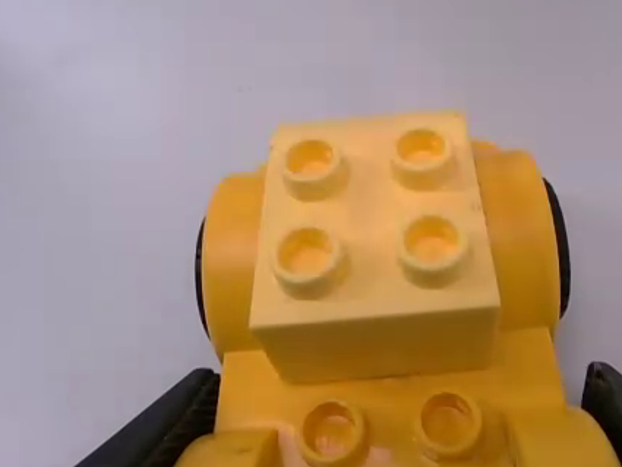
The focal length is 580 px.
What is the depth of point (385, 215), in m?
0.078
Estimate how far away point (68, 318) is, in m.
0.121
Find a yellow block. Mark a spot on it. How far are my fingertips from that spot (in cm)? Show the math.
Where the fingertips would meet: pixel (401, 400), depth ≈ 9.5 cm
Yellow block: pixel (376, 274), depth ≈ 7.3 cm
Ahead = object depth − fingertip depth = 7.3 − 9.5 = -2.2 cm
Right of the fingertips ≈ -0.3 cm
Down from the fingertips ≈ -2.4 cm
Total distance = √(ahead² + right² + down²) = √((-2.2)² + (-0.3)² + (-2.4)²) = 3.3 cm
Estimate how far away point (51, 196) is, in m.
0.142
